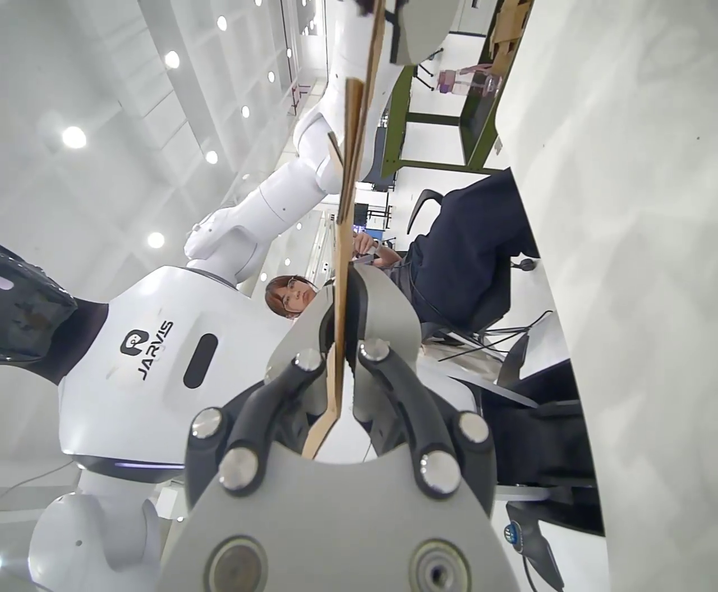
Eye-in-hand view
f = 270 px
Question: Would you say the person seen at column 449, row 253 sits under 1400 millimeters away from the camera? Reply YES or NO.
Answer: YES

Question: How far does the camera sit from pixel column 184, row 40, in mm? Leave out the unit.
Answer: 3847

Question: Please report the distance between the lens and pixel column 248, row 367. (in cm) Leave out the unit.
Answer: 36.2

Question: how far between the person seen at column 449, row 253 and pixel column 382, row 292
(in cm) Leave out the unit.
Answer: 62.6

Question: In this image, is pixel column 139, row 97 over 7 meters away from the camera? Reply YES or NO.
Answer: NO

